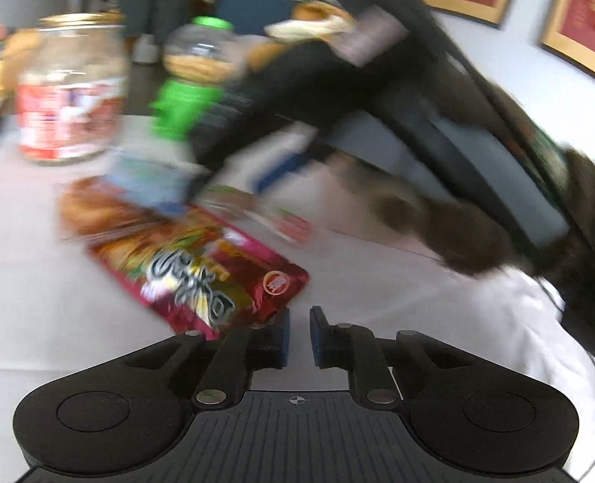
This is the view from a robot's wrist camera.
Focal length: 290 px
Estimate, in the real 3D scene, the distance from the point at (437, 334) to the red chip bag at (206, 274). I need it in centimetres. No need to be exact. 18 centimetres
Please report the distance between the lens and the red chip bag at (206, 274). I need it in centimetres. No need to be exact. 15 centimetres
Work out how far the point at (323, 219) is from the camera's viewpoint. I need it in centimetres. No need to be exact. 27 centimetres
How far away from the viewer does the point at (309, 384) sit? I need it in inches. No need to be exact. 6 inches
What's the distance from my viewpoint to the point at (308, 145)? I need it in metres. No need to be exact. 0.20 metres
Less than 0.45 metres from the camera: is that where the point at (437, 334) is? Yes
